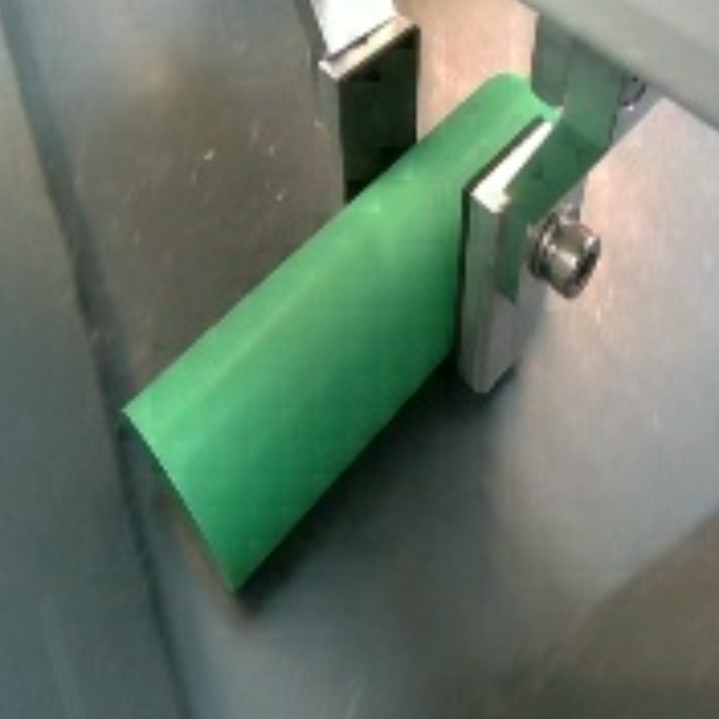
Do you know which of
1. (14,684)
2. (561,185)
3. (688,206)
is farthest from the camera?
(688,206)

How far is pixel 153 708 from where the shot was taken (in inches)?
4.08

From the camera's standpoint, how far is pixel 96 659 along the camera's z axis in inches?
4.03

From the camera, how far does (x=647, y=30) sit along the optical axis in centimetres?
6.8

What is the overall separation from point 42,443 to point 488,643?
8.8 cm

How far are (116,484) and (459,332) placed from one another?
7.4 cm

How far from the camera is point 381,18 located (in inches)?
5.57

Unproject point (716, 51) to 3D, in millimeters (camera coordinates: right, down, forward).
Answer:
(36, -23, 63)

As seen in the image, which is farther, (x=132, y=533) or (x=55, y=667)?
(x=132, y=533)

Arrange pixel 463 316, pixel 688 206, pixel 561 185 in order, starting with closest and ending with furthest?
1. pixel 561 185
2. pixel 463 316
3. pixel 688 206

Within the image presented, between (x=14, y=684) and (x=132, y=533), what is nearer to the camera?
(x=14, y=684)

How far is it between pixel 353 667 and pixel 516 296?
6.3 cm

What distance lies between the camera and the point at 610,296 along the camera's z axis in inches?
6.10

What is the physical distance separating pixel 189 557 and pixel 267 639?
0.070ft

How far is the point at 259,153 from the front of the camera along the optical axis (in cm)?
18.3

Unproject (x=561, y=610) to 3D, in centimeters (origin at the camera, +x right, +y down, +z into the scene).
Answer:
(4.0, 3.7, 12.1)

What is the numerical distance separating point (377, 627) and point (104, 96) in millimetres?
146

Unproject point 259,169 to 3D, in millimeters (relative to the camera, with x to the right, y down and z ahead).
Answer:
(-27, -39, 180)

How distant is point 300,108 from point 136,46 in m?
0.057

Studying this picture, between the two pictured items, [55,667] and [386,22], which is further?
[386,22]

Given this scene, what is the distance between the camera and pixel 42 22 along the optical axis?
0.214m

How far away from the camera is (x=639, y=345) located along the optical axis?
148 millimetres

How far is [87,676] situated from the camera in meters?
0.100
